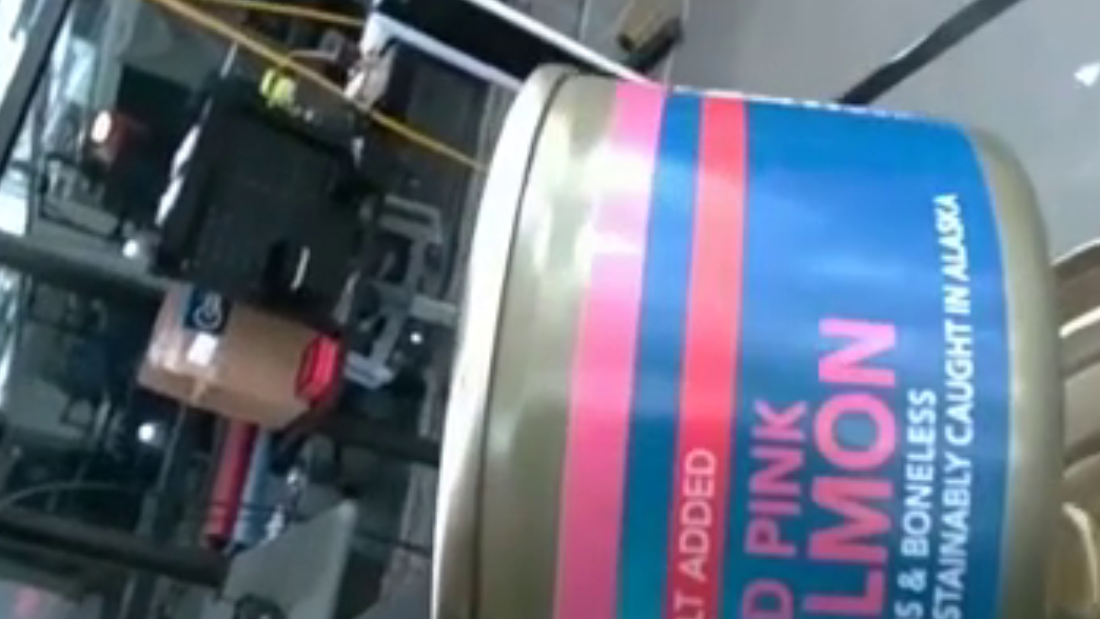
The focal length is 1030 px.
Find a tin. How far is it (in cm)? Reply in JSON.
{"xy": [750, 494], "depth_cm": 7.4}
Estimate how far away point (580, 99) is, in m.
0.087
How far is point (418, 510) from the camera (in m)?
3.438
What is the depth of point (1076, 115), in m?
1.620
